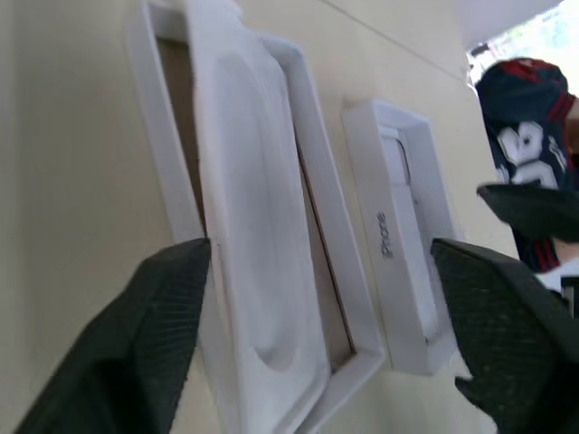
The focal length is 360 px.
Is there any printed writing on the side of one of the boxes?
Yes, one of the boxes has "iPhone" printed on its side.
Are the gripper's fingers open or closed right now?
The gripper is open, with its dark fingers spread apart.
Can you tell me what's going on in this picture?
Two open white boxes sit on a pale tabletop, one of them marked "iPhone", and a smooth white piece rests in the other. Dark gripper fingers reach in from the lower part of the view. Someone in dark clothing with red trim and white lettering is partly visible at the upper right.
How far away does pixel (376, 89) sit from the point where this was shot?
0.316 metres.
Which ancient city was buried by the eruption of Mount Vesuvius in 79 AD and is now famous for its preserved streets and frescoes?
That city was Pompeii, in what is now Italy.
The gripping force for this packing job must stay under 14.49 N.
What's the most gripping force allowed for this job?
Under 14.49 N.
